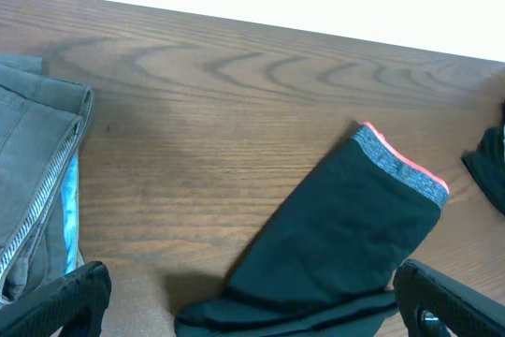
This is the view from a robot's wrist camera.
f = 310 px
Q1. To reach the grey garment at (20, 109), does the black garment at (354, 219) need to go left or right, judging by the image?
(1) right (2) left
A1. (2)

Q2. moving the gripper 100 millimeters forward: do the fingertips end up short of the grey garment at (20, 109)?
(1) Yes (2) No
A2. (1)

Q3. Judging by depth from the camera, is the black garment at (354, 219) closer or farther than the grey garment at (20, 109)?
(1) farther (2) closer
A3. (1)

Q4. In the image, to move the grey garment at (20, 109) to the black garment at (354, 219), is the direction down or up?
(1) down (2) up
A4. (1)

